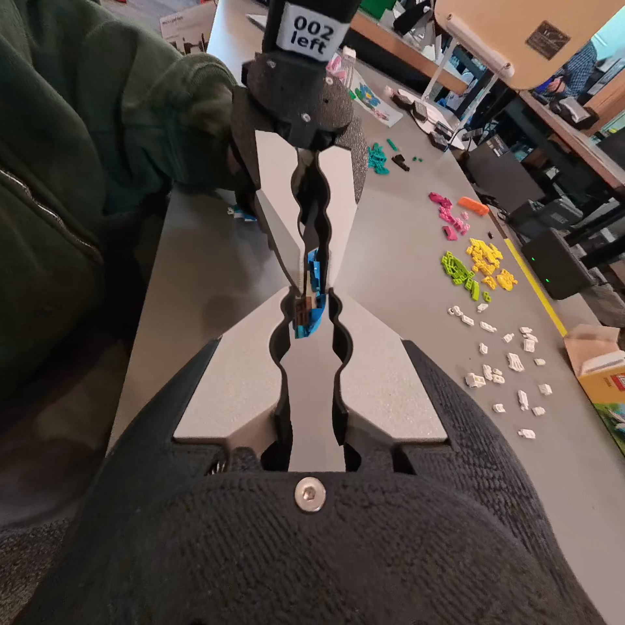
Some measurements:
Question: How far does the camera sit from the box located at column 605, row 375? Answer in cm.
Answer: 35.0 cm

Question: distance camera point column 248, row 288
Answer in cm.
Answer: 23.4 cm

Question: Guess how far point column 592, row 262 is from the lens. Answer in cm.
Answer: 164.9 cm

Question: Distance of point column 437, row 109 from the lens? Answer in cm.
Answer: 82.5 cm

